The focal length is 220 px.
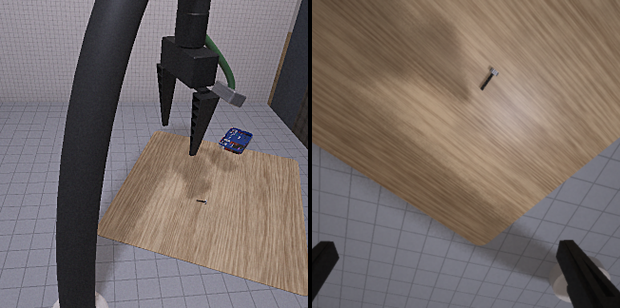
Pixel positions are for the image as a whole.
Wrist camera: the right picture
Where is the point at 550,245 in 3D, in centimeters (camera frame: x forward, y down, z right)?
(33.0, 14.0, 13.0)

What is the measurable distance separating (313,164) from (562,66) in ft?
1.01

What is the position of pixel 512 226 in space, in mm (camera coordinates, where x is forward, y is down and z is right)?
(313, 106, 67)

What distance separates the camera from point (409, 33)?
0.20 metres

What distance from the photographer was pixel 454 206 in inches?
11.58

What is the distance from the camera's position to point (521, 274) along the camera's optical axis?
14.11 inches

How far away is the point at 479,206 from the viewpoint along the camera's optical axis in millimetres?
294

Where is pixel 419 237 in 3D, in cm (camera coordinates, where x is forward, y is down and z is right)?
(32.0, 12.4, -7.0)

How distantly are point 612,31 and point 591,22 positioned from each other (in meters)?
0.02

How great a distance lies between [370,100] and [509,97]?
5.92 inches

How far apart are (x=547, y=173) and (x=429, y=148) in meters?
0.15

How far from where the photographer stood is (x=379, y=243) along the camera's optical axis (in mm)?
325

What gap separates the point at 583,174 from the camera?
0.28 m

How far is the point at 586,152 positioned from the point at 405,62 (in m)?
0.23

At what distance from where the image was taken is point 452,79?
0.732ft

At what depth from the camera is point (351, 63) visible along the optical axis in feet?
0.71

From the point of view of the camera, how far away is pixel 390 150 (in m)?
0.26
